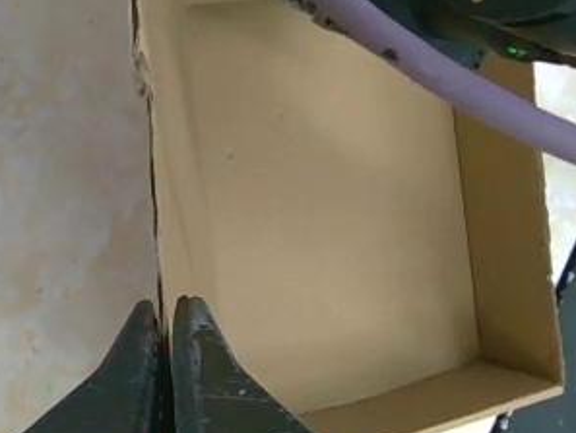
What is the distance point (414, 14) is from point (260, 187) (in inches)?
7.66

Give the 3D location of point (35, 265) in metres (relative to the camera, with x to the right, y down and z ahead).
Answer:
(-0.120, 0.023, 0.386)

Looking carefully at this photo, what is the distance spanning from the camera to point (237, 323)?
0.43 m

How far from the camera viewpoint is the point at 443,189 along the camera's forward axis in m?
0.49

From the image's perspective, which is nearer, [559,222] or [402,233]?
[402,233]

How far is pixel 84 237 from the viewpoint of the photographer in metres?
0.40

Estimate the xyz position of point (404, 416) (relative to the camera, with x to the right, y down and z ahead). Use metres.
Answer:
(0.058, 0.102, 0.443)

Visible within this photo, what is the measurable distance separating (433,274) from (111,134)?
0.665 ft

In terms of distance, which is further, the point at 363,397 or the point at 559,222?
the point at 559,222

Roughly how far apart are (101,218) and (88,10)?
10.1 cm

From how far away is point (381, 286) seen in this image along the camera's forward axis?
1.559 feet

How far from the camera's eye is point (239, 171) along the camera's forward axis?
17.13 inches

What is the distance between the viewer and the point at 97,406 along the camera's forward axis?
9.2cm

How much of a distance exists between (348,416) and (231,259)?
0.339 ft

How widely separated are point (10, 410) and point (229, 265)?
0.13 meters

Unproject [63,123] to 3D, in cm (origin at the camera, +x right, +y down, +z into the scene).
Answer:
(-10.9, -4.5, 39.3)

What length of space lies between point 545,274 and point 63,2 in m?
0.28

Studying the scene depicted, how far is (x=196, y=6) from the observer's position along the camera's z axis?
423mm

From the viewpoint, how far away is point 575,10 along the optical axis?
198mm

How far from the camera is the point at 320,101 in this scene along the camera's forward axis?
0.46 metres
